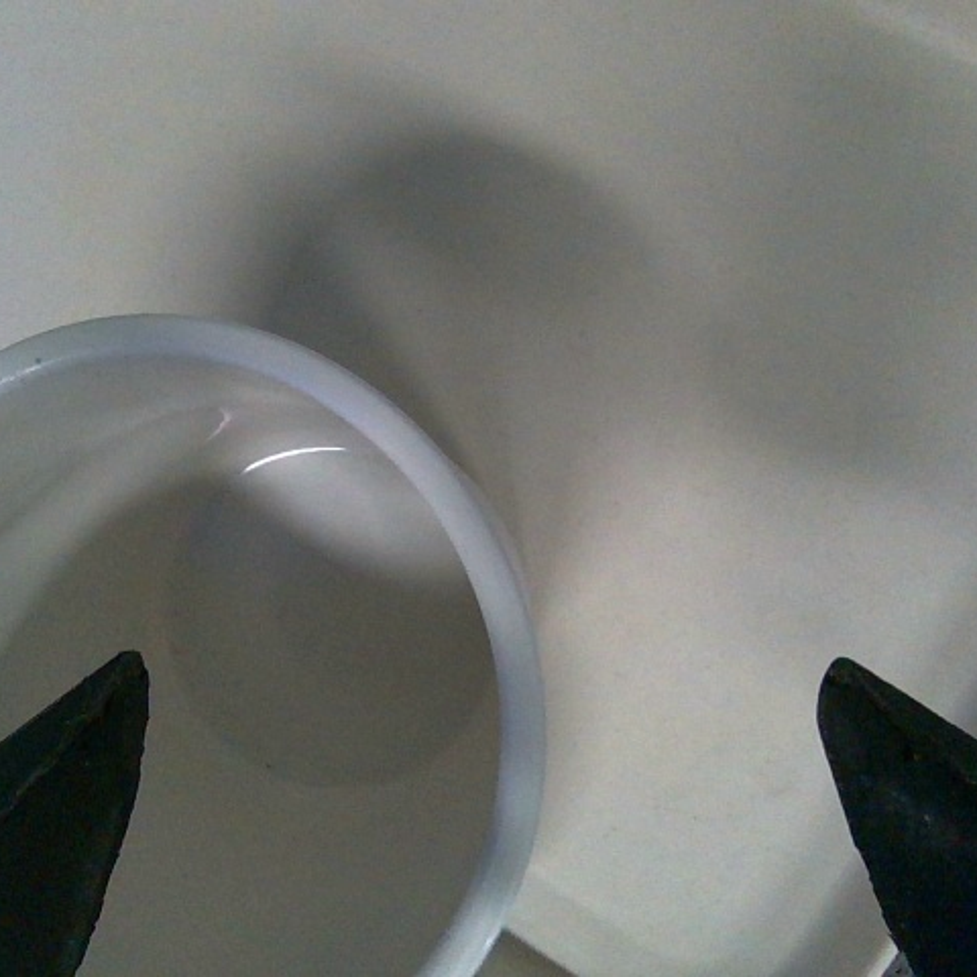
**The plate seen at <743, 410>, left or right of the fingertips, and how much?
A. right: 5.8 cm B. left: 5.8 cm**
A.

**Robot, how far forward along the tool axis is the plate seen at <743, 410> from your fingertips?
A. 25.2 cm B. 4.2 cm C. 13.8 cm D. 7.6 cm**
D.

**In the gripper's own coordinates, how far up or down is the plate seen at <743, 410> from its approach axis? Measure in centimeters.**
Up: 0.3 cm.

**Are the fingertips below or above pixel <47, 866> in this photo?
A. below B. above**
B.

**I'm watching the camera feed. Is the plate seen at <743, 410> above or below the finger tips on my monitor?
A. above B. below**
A.

